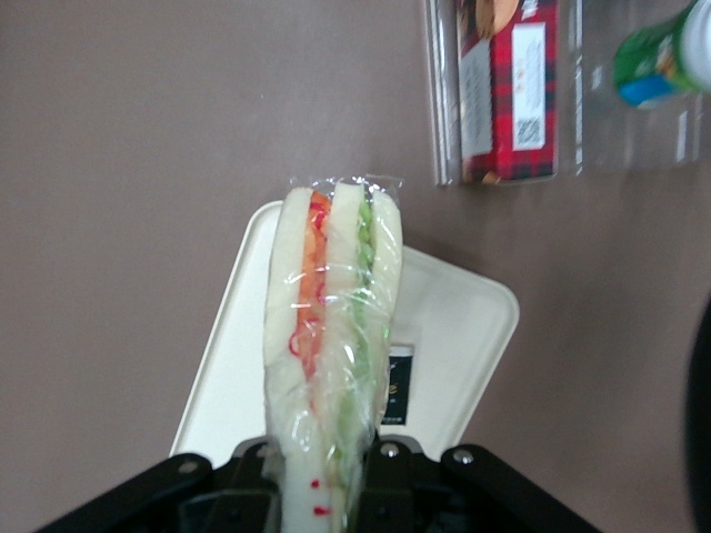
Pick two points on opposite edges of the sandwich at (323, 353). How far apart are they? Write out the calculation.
Physical span ≈ 4.3 cm
Opposite edges: (262, 346), (388, 361)
Span in pixels = √((388 - 262)² + (361 - 346)²) = 127 px
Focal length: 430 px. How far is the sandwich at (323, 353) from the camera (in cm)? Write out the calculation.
Depth = focal length · physical span / span in pixels = 430 · 4.3 / 127 = 14.6 cm
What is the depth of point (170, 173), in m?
0.384
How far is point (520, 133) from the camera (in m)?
0.267
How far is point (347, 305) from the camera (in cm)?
14.9
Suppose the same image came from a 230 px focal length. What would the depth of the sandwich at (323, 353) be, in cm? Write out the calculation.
Depth = focal length · physical span / span in pixels = 230 · 4.3 / 127 = 7.8 cm
